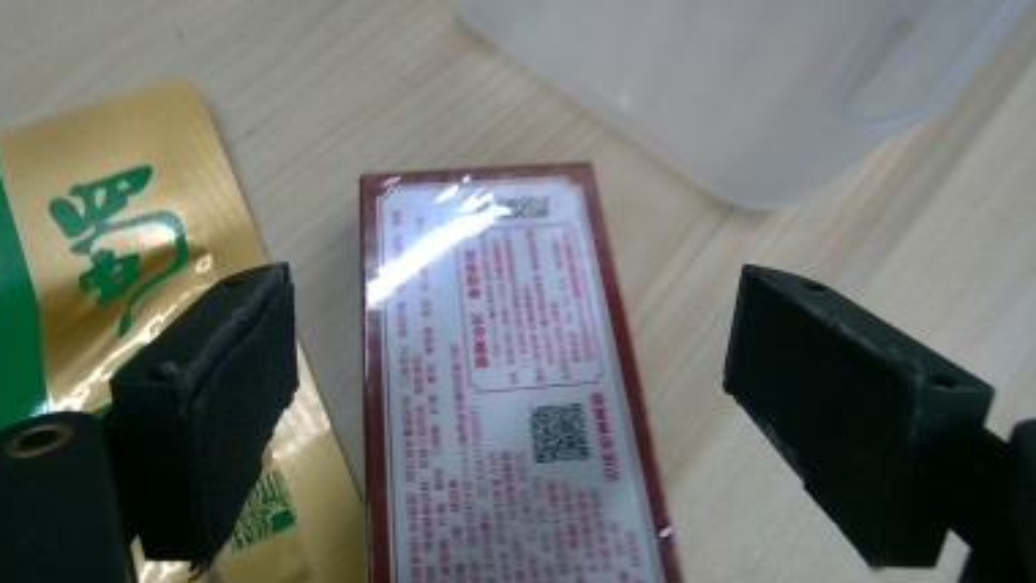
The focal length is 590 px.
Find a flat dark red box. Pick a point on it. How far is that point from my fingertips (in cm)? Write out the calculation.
Where the fingertips would meet: at (511, 301), depth ≈ 11.4 cm
Flat dark red box: at (511, 385), depth ≈ 12.5 cm
Forward = object depth - fingertip depth = 12.5 - 11.4 = 1.1 cm
Right of the fingertips ≈ 0.1 cm
Down from the fingertips ≈ 1.9 cm
Total distance = √(forward² + right² + down²) = √(1.1² + 0.1² + 1.9²) = 2.2 cm
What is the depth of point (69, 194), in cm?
16.5
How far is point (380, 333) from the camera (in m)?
0.13
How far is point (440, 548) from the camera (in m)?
0.11
